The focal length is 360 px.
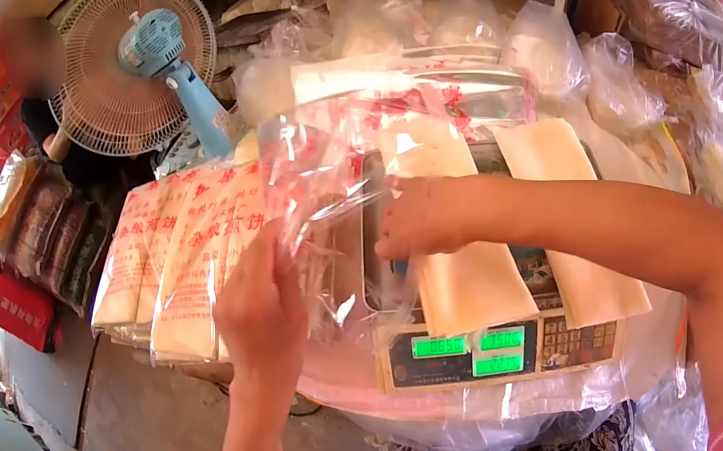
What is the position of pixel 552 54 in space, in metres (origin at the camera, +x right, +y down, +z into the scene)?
(0.350, -0.344, 0.572)

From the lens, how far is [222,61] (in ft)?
2.894

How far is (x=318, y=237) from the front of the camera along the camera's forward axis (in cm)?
47.3

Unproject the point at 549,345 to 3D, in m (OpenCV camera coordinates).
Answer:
(0.224, 0.145, 0.378)

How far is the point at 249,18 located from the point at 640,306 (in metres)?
1.274

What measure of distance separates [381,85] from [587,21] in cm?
77.1

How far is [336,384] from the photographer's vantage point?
0.455 meters

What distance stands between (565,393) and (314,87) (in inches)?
25.48

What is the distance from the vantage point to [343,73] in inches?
25.74

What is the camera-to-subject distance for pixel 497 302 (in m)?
0.323

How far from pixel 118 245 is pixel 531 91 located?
80.7cm

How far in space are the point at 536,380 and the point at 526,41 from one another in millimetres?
634

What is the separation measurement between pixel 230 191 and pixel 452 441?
469 millimetres

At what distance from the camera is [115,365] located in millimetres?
1112

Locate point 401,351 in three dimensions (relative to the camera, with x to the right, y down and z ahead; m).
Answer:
(0.045, 0.148, 0.406)

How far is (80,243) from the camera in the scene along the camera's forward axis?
1.242m

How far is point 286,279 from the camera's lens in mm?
263

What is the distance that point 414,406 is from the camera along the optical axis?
0.430 meters
